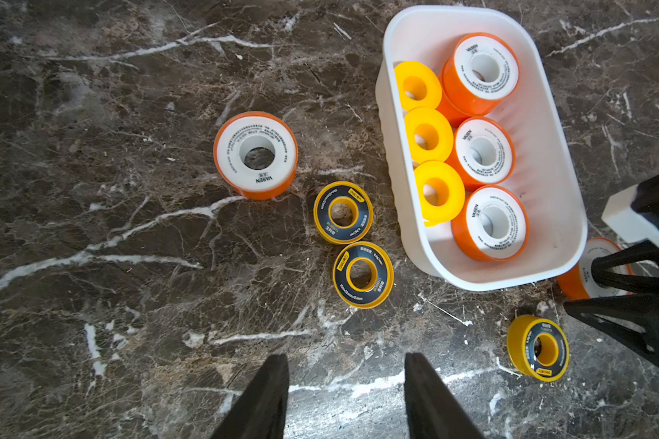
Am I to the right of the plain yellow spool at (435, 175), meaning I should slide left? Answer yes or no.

no

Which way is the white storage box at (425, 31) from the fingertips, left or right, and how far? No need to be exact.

right by 81 mm

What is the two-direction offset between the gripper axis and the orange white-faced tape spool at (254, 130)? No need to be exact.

left by 81 mm, up by 51 mm

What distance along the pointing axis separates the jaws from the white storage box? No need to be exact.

about 249 mm

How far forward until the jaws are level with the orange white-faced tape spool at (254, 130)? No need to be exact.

about 179 mm

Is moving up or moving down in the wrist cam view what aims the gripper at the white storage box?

up

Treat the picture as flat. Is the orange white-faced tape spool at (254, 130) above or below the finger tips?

above

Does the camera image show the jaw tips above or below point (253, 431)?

above

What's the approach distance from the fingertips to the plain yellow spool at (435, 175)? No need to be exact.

about 180 mm

